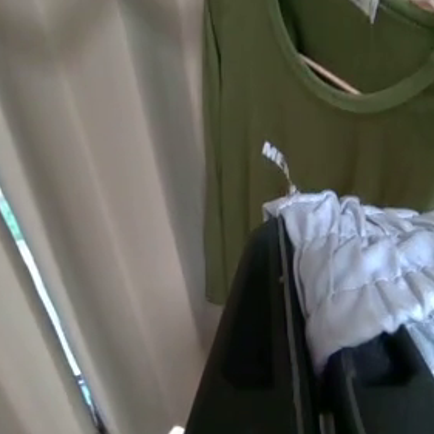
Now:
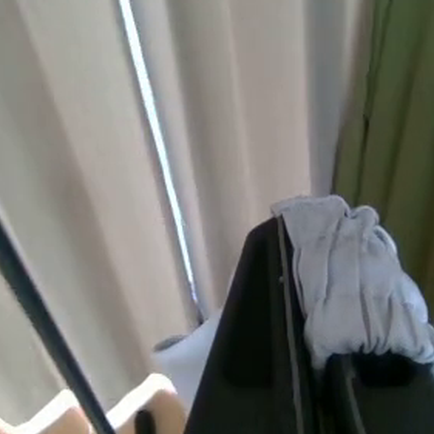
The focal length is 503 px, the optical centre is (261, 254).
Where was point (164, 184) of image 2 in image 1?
[33, 287]
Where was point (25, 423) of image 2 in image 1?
out of view
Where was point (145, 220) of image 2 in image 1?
[18, 323]
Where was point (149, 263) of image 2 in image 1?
[28, 365]
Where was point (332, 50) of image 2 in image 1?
[181, 150]
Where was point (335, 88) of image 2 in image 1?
[190, 182]
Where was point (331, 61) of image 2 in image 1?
[181, 159]
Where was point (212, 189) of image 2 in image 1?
[84, 285]
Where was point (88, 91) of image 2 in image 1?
out of view
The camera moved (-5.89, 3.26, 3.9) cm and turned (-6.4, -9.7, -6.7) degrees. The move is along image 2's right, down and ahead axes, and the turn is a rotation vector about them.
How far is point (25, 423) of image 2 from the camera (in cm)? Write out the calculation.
In image 1: out of view, so can't triangulate
Depth ≈ 103.7 cm
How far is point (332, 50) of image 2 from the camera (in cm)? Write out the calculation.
In image 1: (181, 150)
Lens distortion: small
Corrected for the turn = (181, 150) rotated by (6.4, 9.7, 6.7) degrees = (282, 87)
Disparity in x = 282 - 332 = -50 px
Pixels from centre = 282 - 261 = 21 px
Depth = (focal length * move right - pixels from centre * move ahead) / disparity = (503 * (-5.89) - 21 * 3.9) / (-50) = (-2962.67 - 81.9) / (-50) = -3044.57 / (-50) = 60.9 cm
